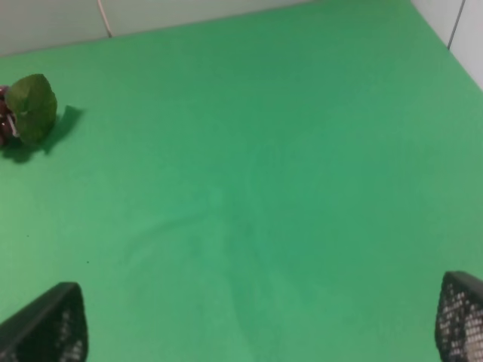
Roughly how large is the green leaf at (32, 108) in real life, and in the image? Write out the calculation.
Physical span ~ 6.9 cm
Edges: (25, 77), (41, 141)
Span in the image = sqrt((41 - 25)**2 + (141 - 77)**2) = 66 px
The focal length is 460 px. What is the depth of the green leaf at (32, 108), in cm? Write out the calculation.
Distance = focal length * physical span / span in the image = 460 * 6.9 / 66 = 48.1 cm
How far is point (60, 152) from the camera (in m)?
0.514
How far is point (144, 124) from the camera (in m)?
0.533
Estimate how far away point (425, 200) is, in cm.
43.6
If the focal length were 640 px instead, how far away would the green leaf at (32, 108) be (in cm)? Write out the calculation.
Distance = focal length * physical span / span in the image = 640 * 6.9 / 66 = 66.9 cm
